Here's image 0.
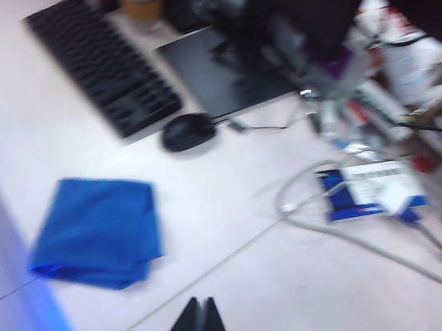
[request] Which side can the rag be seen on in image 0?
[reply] left
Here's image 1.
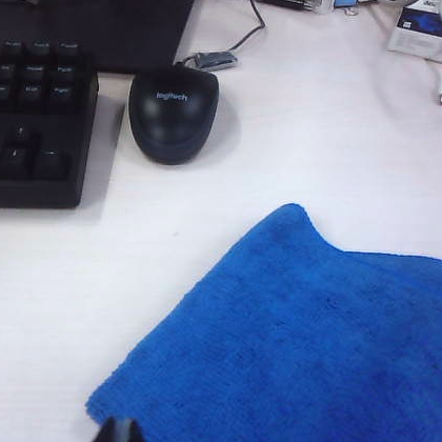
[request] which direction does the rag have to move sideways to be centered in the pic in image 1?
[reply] left
